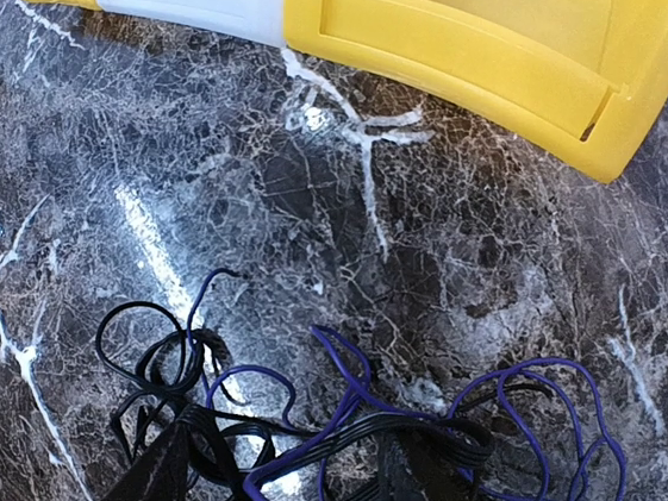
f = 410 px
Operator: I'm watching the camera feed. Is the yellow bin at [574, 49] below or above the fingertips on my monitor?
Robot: above
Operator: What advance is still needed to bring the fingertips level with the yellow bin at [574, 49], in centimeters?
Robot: 7.9
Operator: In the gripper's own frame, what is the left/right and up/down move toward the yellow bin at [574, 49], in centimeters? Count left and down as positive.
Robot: -11.5, -10.1
